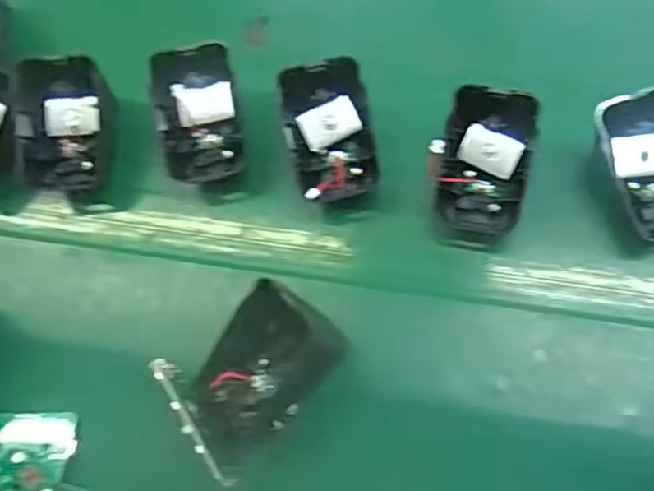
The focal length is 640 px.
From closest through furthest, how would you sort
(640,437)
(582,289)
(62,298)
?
1. (640,437)
2. (582,289)
3. (62,298)

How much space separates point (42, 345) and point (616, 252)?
0.293 meters

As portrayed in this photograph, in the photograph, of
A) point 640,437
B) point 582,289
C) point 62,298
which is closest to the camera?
point 640,437

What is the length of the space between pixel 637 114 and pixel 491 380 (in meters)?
0.144

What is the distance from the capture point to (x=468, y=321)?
29.8cm

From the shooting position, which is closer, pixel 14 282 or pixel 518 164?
pixel 518 164

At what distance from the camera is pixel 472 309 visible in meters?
0.302

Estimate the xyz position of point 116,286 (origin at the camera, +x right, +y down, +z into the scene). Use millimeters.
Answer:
(-105, 21, 344)

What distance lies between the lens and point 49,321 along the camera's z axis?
0.341m

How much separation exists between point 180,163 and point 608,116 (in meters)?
0.219

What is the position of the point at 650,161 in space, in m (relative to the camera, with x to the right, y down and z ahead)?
(0.159, -0.041, 0.293)

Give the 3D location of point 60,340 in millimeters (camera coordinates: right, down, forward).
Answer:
(-129, 47, 337)

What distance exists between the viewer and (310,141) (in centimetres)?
33.5

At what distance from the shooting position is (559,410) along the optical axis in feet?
0.908

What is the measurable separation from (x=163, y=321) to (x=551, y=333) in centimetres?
19.0

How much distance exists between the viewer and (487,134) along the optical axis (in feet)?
1.021

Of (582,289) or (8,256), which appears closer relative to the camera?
(582,289)

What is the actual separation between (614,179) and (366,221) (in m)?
0.128

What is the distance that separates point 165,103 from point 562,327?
233 millimetres

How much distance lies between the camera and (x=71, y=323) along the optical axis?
1.111 ft

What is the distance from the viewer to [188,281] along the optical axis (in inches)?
13.25

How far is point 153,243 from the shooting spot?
0.354 m
